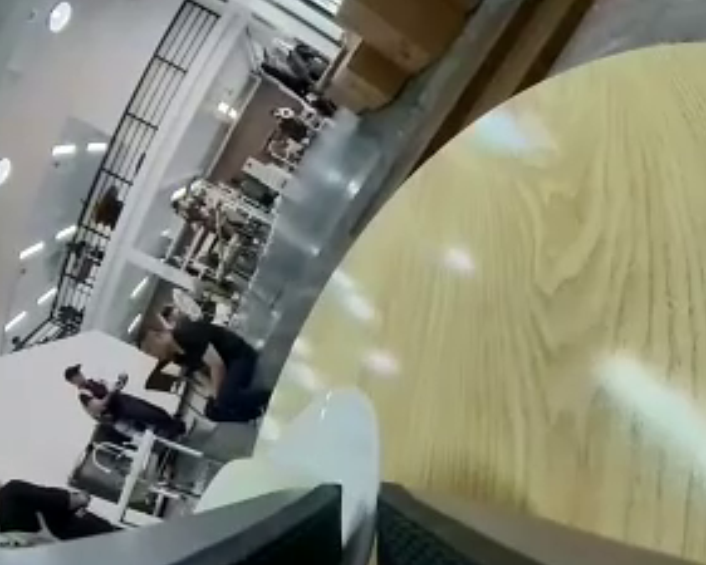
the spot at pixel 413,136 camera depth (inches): 83.3
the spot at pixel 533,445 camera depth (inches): 6.0
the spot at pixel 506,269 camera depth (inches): 8.9
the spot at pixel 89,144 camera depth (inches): 199.0
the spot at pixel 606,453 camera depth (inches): 4.9
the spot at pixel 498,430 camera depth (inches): 6.8
